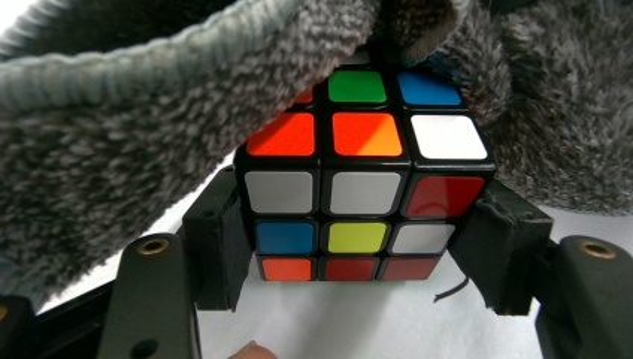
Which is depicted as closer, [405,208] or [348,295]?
[405,208]

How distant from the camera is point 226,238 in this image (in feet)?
0.225

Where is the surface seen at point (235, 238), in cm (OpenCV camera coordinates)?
(-1.9, 1.3, 7.4)

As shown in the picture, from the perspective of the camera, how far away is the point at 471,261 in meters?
0.078

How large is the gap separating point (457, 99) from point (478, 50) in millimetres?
17

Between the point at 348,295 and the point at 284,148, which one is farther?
the point at 348,295

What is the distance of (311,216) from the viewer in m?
0.076

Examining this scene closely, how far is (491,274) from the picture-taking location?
0.231 ft

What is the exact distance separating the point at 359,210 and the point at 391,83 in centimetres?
3.2

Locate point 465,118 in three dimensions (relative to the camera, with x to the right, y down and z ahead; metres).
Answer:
(0.033, -0.014, 0.072)

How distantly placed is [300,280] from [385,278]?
0.027 metres

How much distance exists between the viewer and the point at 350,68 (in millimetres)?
81

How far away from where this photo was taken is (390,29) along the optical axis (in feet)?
0.266

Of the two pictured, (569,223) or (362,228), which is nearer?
(362,228)

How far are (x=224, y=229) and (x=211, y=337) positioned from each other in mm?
54

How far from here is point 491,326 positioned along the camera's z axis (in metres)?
0.109

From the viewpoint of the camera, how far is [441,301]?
0.372 ft
